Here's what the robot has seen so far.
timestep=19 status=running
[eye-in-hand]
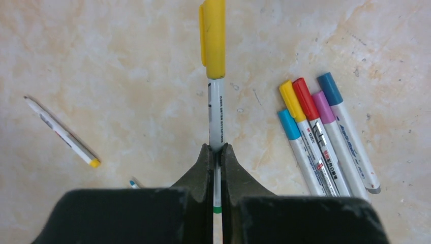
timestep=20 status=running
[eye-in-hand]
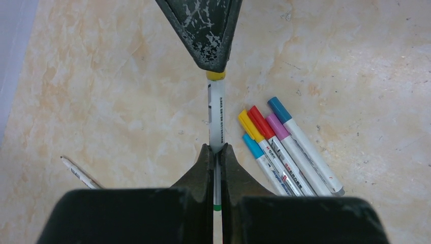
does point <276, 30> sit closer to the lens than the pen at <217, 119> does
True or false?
False.
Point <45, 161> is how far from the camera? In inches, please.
15.2 inches.
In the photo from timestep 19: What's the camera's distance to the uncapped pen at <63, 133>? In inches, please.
10.5 inches.
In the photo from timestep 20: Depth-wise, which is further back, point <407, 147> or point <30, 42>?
Point <30, 42>.
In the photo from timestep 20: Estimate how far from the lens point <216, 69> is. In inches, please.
4.0 inches.
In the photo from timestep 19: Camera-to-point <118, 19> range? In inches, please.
9.7 inches.
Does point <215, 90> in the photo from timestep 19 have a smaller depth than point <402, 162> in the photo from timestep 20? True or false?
True.
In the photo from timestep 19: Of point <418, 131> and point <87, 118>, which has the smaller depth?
Point <418, 131>.
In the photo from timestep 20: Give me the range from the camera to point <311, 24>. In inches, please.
9.3 inches.
